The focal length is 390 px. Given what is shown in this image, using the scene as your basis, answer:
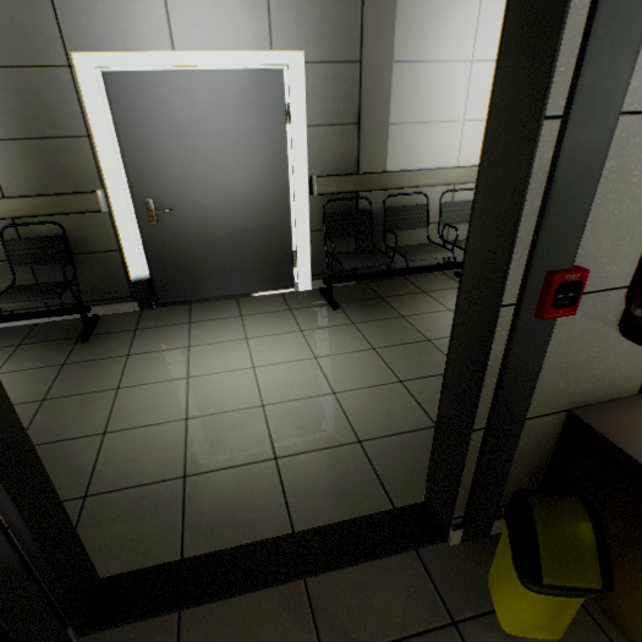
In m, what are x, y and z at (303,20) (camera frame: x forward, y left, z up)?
(3.50, 0.16, 2.53)

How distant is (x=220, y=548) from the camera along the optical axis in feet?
5.44

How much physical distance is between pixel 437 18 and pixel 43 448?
4671 mm

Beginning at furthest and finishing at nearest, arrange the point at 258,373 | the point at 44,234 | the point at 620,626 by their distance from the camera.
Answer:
the point at 44,234
the point at 258,373
the point at 620,626

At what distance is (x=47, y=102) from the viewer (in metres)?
3.21

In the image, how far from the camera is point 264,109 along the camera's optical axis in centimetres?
367

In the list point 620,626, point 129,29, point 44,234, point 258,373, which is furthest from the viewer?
point 44,234

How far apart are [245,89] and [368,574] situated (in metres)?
3.76

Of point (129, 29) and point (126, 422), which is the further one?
point (129, 29)

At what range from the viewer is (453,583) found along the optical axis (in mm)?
1530

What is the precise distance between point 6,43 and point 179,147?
4.44 ft

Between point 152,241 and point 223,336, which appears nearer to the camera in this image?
point 223,336

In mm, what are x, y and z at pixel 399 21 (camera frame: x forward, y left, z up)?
(3714, -681, 2636)

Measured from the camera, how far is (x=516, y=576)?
1.25 m

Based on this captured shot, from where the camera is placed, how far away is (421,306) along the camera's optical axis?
4026mm

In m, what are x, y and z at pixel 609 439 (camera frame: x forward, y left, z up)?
(1.30, -0.94, -0.39)

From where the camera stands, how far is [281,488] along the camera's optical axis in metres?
1.96

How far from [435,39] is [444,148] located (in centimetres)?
93

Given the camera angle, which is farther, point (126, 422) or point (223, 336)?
point (223, 336)

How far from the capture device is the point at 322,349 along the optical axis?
10.7ft

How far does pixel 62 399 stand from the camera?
105 inches

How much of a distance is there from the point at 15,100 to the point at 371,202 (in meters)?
3.21

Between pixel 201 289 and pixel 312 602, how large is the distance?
3307 mm
